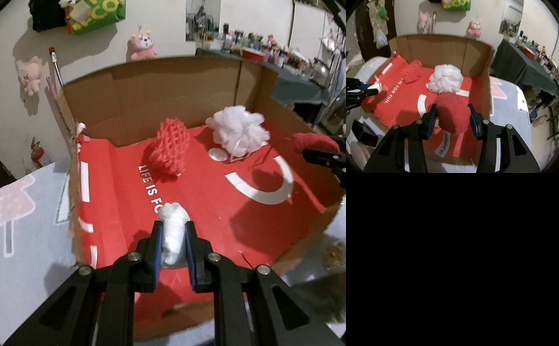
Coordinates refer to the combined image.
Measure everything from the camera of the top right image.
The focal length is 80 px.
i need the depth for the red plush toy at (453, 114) 8.9 cm
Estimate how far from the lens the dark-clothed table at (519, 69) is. 50.9 cm
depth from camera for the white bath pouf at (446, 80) 20.6 cm
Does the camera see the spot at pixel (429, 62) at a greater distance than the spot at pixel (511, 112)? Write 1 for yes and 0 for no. 1
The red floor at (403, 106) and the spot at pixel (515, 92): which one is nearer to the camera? the red floor at (403, 106)
